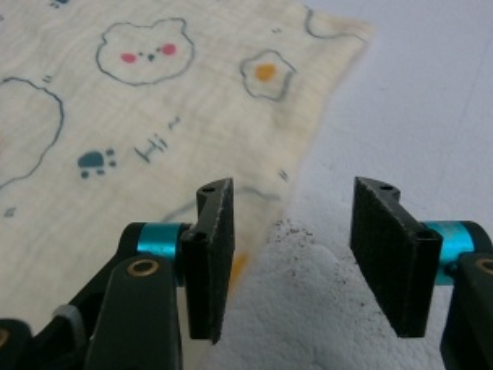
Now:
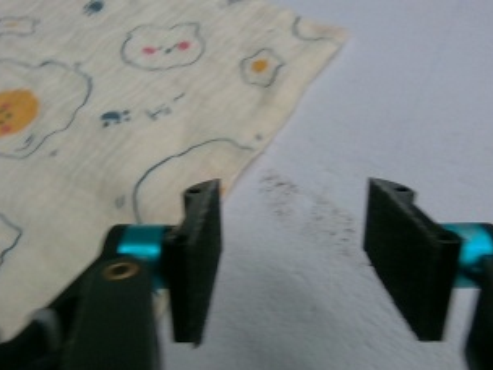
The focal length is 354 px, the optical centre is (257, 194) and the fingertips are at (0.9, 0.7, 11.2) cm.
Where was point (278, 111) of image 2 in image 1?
[298, 134]
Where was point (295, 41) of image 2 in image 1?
[308, 40]
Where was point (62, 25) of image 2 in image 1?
[27, 21]
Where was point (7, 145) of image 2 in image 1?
out of view
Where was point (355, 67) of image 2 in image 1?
[384, 72]
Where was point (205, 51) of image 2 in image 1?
[195, 55]
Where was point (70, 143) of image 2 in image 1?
[34, 198]
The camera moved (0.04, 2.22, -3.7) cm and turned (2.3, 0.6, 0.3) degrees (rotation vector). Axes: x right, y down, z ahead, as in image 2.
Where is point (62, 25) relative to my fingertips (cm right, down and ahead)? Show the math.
In image 1: (27, 21)
Lens distortion: small
Without the rotation = (27, 21) rotated by (-2.3, -0.6, -0.3) degrees = (25, 38)
Parallax in x = 25 - 62 = -37 px
Pixels from centre = 25 - 257 = -232 px
Depth = (focal length * move right - pixels from centre * move ahead) / parallax = (354 * 0.04 - (-232) * (-3.7)) / (-37) = (14.16 - 858.4) / (-37) = -844.24 / (-37) = 22.8 cm
Right of the camera ~ -12.7 cm
Down from the camera ~ -11.0 cm
From the fingertips = (right, down, depth) - fingertips = (-12.7, -11.0, 22.8) - (0.9, 0.7, 11.2) = (-13.6, -11.7, 11.6) cm
Is that point where the fingertips would close? no
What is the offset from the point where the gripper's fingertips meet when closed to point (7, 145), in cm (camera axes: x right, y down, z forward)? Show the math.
In image 1: out of view, so can't triangulate
Estimated depth ~ 17.1 cm
Right of the camera = (x - centre x) * depth / focal length = (7 - 257) * 17.1 / 354 = -12.1 cm
Down from the camera = (y - centre y) * depth / focal length = (145 - 194) * 17.1 / 354 = -2.4 cm
From the fingertips = (right, down, depth) - fingertips = (-12.1, -2.4, 17.1) - (0.9, 0.7, 11.2) = (-13.0, -3.1, 5.9) cm
Is that point where the fingertips would close? no
